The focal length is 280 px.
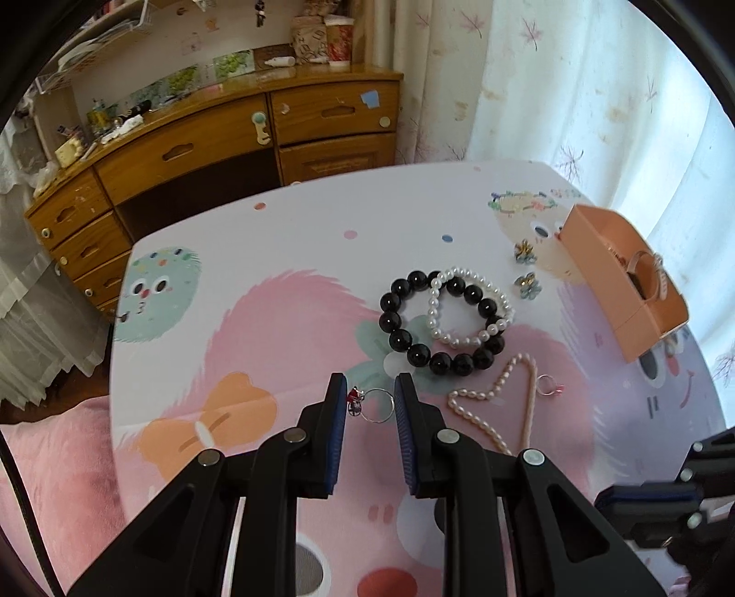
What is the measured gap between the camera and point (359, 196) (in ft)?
0.95

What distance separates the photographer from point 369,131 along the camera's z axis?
0.66 metres

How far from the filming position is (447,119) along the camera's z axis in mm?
497

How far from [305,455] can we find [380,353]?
119 millimetres

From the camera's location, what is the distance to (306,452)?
0.07 meters

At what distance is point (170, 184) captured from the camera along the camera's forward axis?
22.84 inches

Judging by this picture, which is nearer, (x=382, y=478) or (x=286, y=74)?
(x=382, y=478)

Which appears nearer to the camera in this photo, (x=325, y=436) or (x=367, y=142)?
(x=325, y=436)

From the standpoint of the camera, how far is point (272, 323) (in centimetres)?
19.9

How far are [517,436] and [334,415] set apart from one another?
13.7cm

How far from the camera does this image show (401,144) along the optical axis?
719 millimetres

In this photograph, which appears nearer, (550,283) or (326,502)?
(326,502)

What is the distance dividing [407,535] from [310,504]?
5.9cm

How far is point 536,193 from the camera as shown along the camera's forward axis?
32.4 centimetres

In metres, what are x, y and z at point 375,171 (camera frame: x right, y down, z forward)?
(0.011, -0.175, 0.323)

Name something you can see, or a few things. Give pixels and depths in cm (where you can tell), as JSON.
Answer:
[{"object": "white pearl bracelet", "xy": [473, 308]}, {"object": "small pink ring", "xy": [549, 385]}, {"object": "open orange jewelry box", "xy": [625, 285]}, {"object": "cartoon-print cloth", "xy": [276, 331], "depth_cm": 19.6}, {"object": "wooden dresser", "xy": [230, 147], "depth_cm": 55.6}, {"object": "black bead bracelet", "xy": [437, 324]}]

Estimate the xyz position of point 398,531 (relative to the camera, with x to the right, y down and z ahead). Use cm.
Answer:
(1.8, 12.5, 12.5)

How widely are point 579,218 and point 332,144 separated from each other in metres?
0.64
